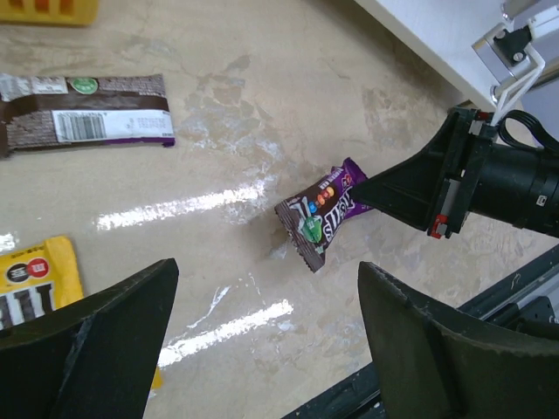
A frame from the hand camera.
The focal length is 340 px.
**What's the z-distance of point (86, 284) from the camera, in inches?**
9.5

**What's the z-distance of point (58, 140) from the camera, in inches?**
9.3

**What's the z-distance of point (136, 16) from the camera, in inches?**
11.6

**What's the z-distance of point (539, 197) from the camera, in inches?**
8.9

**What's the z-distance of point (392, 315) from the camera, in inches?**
4.0

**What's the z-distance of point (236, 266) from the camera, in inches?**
11.7

